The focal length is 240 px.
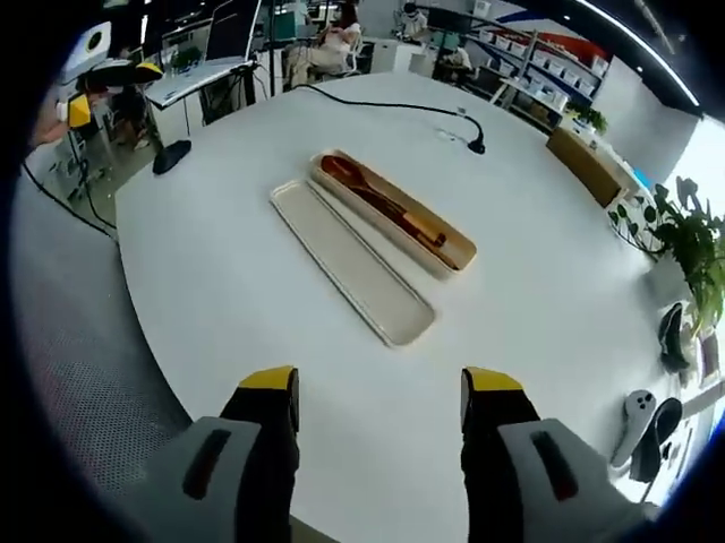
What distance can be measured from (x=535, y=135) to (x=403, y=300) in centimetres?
84.1

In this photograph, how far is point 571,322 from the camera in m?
0.230

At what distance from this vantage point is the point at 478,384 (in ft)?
0.280

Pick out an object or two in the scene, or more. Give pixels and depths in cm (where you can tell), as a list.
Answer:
- open wooden cutlery case (450,241): 25.7 cm
- black mouse (172,156)
- brown wooden spoon (360,190): 27.7 cm
- white table (227,294): 20.2 cm
- grey mesh chair (68,373)
- black cable (384,104)

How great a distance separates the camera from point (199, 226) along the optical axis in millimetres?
241

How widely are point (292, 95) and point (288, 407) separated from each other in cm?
70.1

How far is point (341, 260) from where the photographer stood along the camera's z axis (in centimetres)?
23.9

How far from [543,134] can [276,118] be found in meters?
0.949

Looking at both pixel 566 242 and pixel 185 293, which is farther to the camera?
pixel 566 242

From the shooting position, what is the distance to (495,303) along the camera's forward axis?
23.4cm

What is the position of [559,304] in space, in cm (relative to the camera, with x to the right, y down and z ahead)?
(24.0, 5.4, 24.3)

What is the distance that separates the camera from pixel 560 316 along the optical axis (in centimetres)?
23.4

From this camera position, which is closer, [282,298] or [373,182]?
[282,298]

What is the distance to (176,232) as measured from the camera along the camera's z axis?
0.232 metres

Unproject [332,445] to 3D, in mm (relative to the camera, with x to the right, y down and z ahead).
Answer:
(-33, 142, 145)

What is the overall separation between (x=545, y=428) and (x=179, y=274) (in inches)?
12.52

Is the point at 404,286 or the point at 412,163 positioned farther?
the point at 412,163

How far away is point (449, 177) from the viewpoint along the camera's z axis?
1.142ft
